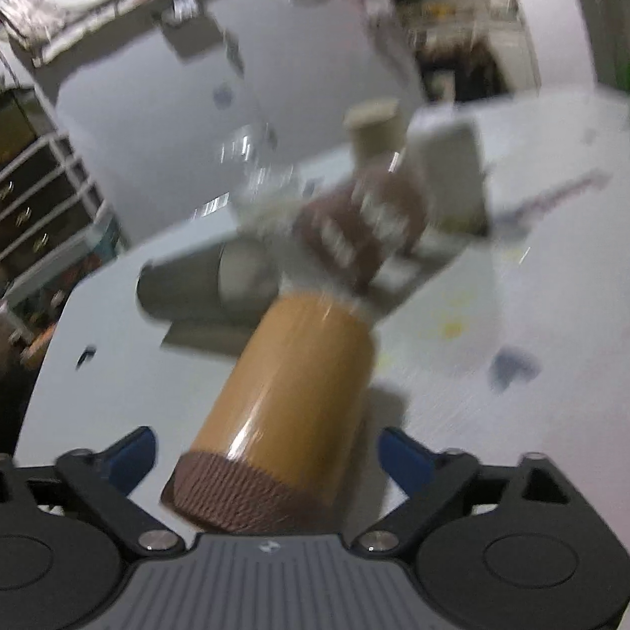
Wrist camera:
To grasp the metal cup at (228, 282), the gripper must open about 5.8 centimetres.
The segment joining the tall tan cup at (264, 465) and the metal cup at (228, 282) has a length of 15.1 centimetres.
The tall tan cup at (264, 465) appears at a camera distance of 13.2 centimetres.
